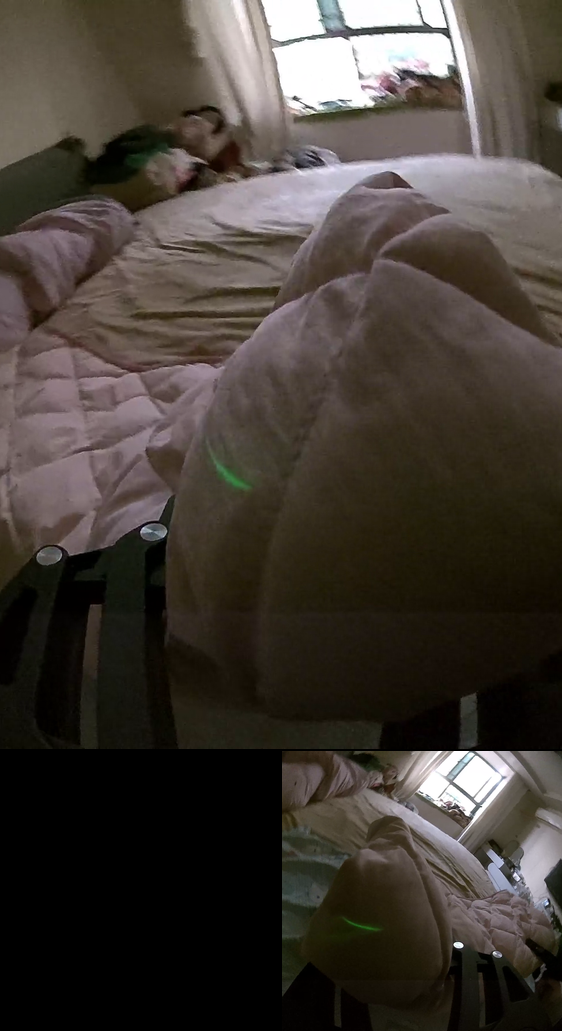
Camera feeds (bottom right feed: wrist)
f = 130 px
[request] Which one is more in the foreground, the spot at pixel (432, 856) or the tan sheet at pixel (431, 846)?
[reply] Going with the spot at pixel (432, 856).
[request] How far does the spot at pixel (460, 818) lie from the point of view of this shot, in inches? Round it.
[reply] The spot at pixel (460, 818) sits about 90 inches away.
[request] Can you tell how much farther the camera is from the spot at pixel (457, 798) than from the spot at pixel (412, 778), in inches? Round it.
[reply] My estimate is 36 inches.
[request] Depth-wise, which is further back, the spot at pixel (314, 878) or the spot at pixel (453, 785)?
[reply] The spot at pixel (453, 785) is further.
